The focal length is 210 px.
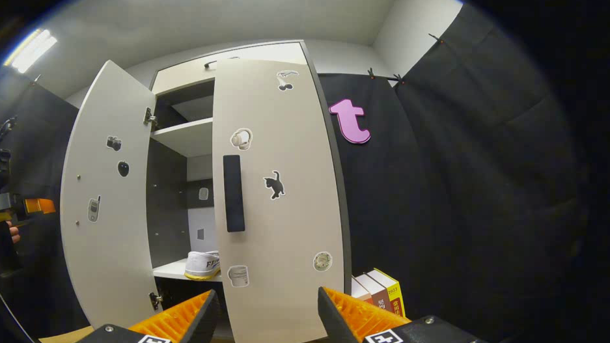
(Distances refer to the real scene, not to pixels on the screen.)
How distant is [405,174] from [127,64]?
305.6 cm

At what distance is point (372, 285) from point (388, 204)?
551 mm

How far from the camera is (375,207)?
930mm

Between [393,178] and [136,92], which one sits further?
[393,178]

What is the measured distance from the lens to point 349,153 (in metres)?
1.005

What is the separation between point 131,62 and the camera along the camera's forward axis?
1499 millimetres

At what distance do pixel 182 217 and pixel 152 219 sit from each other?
7.25 inches

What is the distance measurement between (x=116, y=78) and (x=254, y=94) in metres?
0.389

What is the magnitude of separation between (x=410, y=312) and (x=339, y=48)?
2654mm

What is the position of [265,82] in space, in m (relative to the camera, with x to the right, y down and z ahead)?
(-0.091, -0.265, 0.492)

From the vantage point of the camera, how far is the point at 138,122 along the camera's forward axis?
43.2cm

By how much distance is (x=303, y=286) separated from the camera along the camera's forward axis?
1.196 feet

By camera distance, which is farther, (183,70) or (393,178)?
(393,178)

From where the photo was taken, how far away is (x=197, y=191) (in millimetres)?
713

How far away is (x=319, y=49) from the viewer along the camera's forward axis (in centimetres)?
186.1

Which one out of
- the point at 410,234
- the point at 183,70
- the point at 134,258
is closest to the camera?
the point at 134,258

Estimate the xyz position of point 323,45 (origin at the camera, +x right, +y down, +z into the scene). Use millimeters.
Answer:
(292, -1578, 1901)

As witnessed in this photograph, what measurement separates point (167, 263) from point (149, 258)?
0.353 feet

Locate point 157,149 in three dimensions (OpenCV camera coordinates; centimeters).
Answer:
(-45.9, -9.5, 53.7)

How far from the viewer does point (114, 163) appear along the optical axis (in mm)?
325

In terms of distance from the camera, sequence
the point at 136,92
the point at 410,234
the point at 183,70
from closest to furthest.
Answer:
1. the point at 136,92
2. the point at 183,70
3. the point at 410,234

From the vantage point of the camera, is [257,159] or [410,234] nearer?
[257,159]

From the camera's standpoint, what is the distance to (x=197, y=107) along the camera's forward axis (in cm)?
69.4
